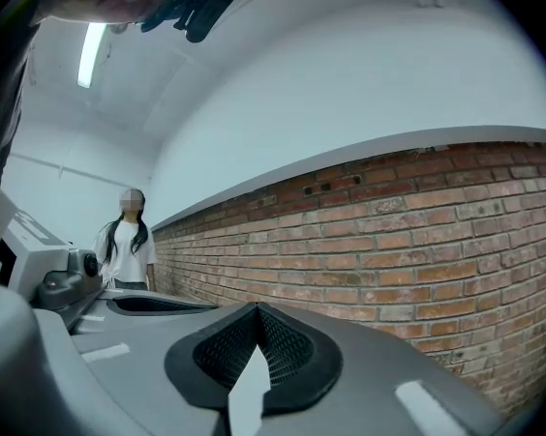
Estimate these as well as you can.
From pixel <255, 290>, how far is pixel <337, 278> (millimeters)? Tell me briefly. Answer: A straight line from pixel <255, 290> to pixel <337, 278> would be 362 mm long.
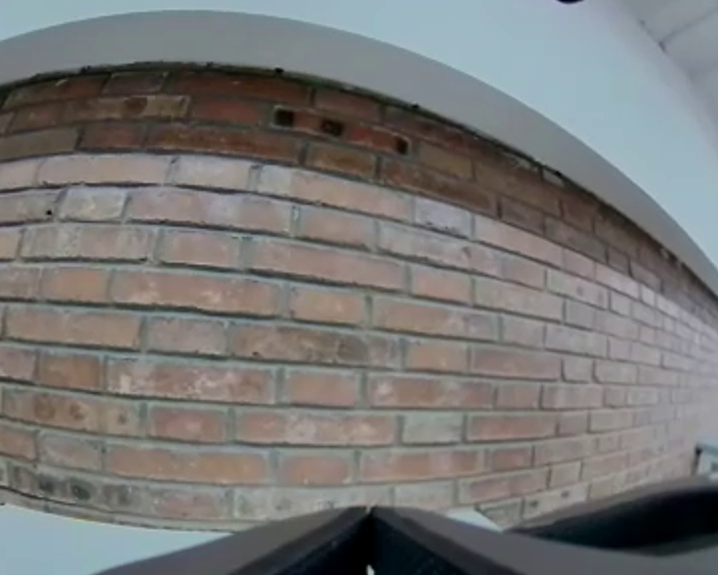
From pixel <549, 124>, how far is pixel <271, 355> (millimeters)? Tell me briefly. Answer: A straight line from pixel <549, 124> to pixel <271, 355> would be 568 mm long.
